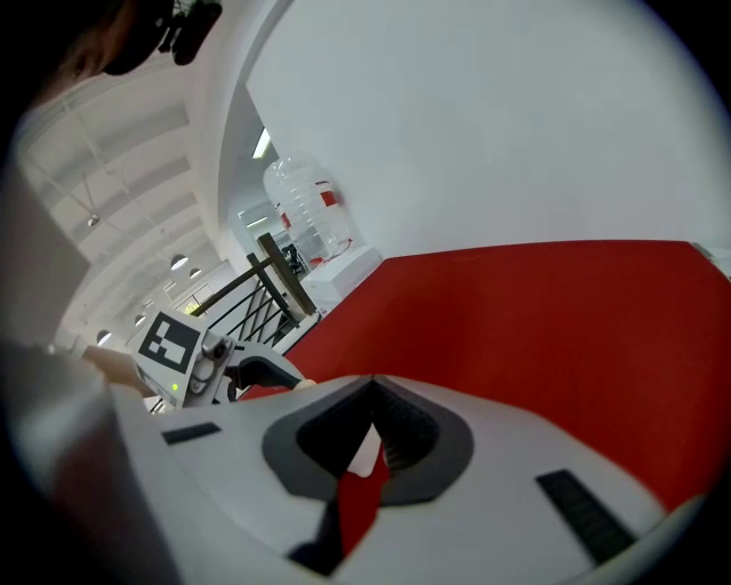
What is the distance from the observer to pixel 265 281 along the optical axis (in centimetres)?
211.8

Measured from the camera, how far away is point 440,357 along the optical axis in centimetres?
26.6

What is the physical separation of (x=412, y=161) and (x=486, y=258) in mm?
369

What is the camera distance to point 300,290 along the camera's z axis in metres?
2.105

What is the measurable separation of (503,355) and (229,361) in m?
0.368

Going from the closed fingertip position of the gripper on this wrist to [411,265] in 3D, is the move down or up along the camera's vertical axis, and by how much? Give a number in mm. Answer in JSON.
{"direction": "up", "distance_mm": 142}

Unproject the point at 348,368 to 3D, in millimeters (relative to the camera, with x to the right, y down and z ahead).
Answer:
(-39, 160, 332)

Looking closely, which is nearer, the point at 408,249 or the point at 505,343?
the point at 505,343

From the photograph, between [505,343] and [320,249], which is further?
[320,249]

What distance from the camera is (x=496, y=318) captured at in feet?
0.880

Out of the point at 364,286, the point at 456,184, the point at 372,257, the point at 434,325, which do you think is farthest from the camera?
the point at 372,257

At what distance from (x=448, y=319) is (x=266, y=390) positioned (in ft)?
1.536

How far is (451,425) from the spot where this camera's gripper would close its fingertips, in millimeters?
65

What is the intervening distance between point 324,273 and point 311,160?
18.01 inches

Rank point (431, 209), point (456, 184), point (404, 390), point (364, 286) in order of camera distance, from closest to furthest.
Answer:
point (404, 390)
point (456, 184)
point (431, 209)
point (364, 286)

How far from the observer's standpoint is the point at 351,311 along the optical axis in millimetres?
524

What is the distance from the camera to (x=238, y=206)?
3280 mm

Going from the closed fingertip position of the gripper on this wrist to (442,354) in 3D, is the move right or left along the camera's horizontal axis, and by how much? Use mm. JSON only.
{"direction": "right", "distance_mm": 132}

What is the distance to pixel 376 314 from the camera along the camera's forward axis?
0.453 meters

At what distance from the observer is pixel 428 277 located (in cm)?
49.4

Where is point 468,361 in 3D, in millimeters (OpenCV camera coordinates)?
(154, 109, 231)

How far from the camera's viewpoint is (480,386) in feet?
0.626

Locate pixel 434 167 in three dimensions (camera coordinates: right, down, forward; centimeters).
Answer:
(19.8, -36.6, 43.3)

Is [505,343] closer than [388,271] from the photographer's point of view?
Yes

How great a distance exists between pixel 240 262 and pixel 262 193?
1868mm

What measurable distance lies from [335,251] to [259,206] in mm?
4566

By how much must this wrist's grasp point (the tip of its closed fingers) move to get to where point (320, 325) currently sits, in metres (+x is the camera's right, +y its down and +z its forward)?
(-0.145, 0.058, 0.425)
